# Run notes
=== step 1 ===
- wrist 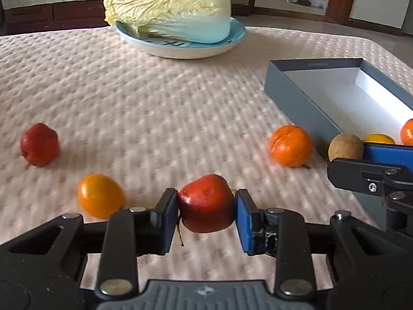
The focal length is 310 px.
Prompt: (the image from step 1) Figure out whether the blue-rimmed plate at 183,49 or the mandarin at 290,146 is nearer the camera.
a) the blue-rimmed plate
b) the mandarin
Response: b)

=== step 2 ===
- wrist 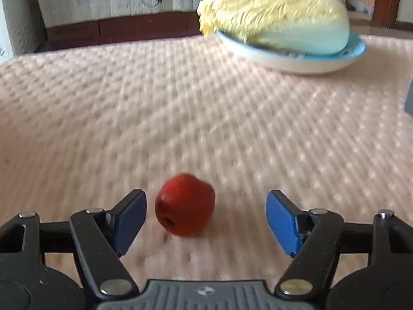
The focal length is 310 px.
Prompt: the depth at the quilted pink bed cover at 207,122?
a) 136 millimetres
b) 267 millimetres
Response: b)

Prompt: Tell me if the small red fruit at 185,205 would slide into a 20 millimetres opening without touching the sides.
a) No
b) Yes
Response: a)

